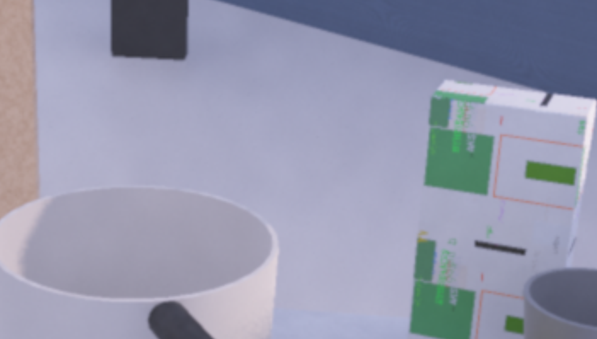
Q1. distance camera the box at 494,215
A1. 0.796 m

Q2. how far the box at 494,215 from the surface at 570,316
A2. 0.076 m

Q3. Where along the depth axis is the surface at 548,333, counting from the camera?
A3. 0.708 m

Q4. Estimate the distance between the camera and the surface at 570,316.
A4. 0.768 m

